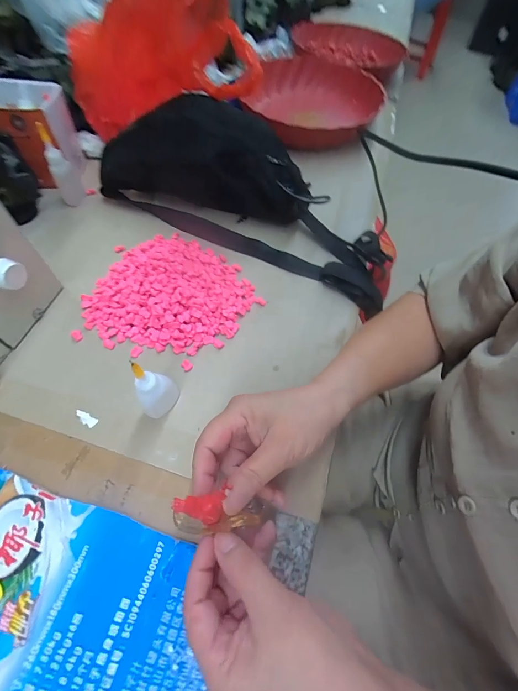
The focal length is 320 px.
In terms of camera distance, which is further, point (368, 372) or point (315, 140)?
point (315, 140)

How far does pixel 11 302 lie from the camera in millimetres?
310

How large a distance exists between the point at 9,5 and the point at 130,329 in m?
0.499

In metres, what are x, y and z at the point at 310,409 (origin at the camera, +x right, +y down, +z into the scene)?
(0.037, 0.046, 0.228)

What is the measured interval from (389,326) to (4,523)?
0.370 metres

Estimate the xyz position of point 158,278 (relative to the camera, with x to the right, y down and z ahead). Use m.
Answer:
(-0.106, -0.071, 0.331)

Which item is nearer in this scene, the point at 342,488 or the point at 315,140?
the point at 342,488

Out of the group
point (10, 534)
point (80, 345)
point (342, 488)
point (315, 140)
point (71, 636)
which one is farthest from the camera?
point (315, 140)

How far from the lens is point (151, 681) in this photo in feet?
0.667

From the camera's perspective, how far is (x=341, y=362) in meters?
0.286

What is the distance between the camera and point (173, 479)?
267mm

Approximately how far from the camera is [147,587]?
227 millimetres

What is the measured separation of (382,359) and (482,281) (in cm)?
10.6

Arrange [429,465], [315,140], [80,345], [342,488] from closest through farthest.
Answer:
[429,465]
[80,345]
[342,488]
[315,140]

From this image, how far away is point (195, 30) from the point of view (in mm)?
356

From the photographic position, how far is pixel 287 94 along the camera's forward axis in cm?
58.9

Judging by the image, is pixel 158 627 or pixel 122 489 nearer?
pixel 158 627

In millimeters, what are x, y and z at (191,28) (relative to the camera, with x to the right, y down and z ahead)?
(-75, -352, 351)

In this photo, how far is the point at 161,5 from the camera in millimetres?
313

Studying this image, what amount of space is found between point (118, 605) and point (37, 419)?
0.546ft

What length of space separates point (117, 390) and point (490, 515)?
0.314m

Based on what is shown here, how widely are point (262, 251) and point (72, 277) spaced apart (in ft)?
0.773

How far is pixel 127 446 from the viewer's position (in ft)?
0.910
